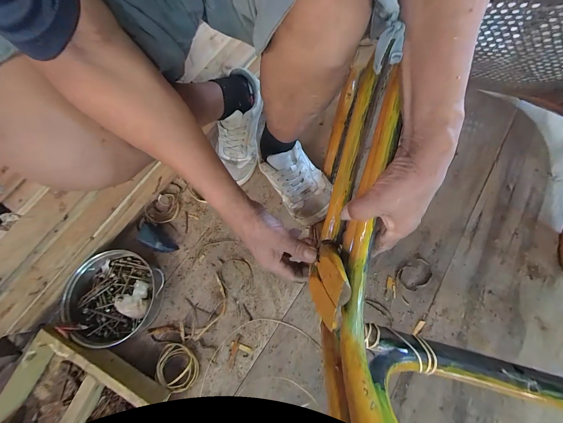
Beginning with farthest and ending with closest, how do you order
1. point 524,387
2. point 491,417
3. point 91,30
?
point 491,417 → point 524,387 → point 91,30

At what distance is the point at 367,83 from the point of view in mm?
303

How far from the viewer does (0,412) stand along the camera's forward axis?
0.419m

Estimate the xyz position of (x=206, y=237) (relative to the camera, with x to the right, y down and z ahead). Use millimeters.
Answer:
(-169, 58, 552)

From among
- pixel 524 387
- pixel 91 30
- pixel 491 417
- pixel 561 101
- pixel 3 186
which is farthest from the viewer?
pixel 561 101

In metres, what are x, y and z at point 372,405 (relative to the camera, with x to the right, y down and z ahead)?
(0.061, 0.130, 0.165)

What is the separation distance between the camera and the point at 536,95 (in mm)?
569

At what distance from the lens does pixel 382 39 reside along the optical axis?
206mm

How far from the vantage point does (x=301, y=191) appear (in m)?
0.480

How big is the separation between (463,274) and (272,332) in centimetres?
41.1

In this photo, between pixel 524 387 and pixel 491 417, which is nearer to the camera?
pixel 524 387

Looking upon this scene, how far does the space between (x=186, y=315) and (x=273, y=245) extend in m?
0.323

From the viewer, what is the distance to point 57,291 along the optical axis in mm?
471

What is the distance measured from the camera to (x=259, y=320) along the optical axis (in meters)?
0.499

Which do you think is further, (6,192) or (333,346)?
(6,192)

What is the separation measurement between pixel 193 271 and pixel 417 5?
0.536 metres

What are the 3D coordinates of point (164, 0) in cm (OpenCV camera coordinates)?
(-14.6, -26.1, 30.4)

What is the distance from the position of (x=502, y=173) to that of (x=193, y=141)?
0.681 meters

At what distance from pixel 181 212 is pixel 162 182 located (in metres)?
0.080

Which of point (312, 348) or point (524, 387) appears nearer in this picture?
point (524, 387)

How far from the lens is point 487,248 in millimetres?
523

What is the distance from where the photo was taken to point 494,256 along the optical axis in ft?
1.690
